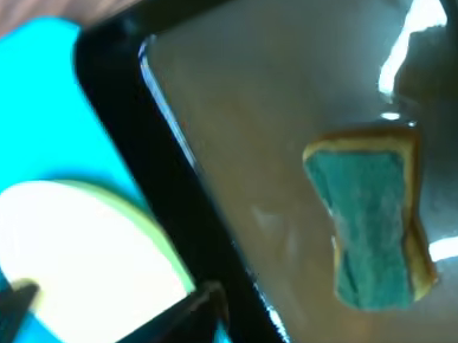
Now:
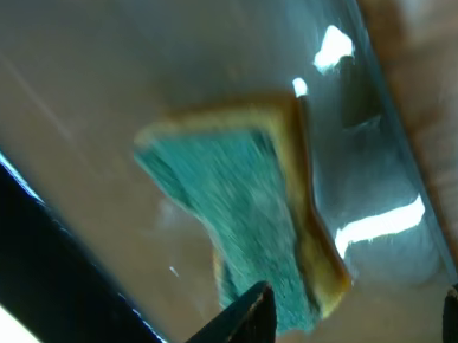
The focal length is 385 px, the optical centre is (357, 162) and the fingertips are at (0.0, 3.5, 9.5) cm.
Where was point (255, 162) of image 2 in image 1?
[388, 176]
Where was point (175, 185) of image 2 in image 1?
[324, 187]
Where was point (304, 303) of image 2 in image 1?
[405, 286]
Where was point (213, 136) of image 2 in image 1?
[363, 155]
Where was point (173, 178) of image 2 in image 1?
[324, 182]
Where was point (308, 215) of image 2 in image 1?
[411, 219]
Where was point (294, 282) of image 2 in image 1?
[398, 268]
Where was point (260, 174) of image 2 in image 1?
[390, 185]
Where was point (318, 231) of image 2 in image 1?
[417, 232]
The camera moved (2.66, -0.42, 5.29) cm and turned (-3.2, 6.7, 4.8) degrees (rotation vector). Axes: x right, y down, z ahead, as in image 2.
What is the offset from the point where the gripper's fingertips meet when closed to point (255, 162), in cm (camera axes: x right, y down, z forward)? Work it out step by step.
In image 1: (388, 176)
Lens distortion: small
Without the rotation = (388, 176) rotated by (3.2, -6.7, -4.8) degrees = (343, 154)
Parallax in x = 343 - 255 = 88 px
Pixels from centre = 343 - 357 = -14 px
Depth = (focal length * move right - pixels from centre * move ahead) / parallax = (385 * 2.66 - (-14) * 5.29) / 88 = (1024.1 - (-74.06)) / 88 = 1098.16 / 88 = 12.5 cm
Right of the camera = (x - centre x) * depth / focal length = (255 - 357) * 12.5 / 385 = -3.3 cm
Down from the camera = (y - centre y) * depth / focal length = (162 - 162) * 12.5 / 385 = 0.0 cm
From the fingertips = (right, down, depth) - fingertips = (-3.3, 0.0, 12.5) - (0.0, 3.5, 9.5) = (-3.3, -3.5, 3.0) cm
Between the fingers? no
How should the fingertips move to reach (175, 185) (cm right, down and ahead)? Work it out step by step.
In image 1: (324, 187)
Lens distortion: small
Without the rotation = (324, 187) rotated by (3.2, -6.7, -4.8) degrees = (280, 170)
Parallax in x = 280 - 175 = 105 px
Pixels from centre = 280 - 357 = -77 px
Depth = (focal length * move right - pixels from centre * move ahead) / parallax = (385 * 2.66 - (-77) * 5.29) / 105 = (1024.1 - (-407.33)) / 105 = 1431.43 / 105 = 13.6 cm
Right of the camera = (x - centre x) * depth / focal length = (175 - 357) * 13.6 / 385 = -6.4 cm
Down from the camera = (y - centre y) * depth / focal length = (185 - 162) * 13.6 / 385 = 0.8 cm
From the fingertips = (right, down, depth) - fingertips = (-6.4, 0.8, 13.6) - (0.0, 3.5, 9.5) = (-6.4, -2.7, 4.1) cm
Between the fingers? no
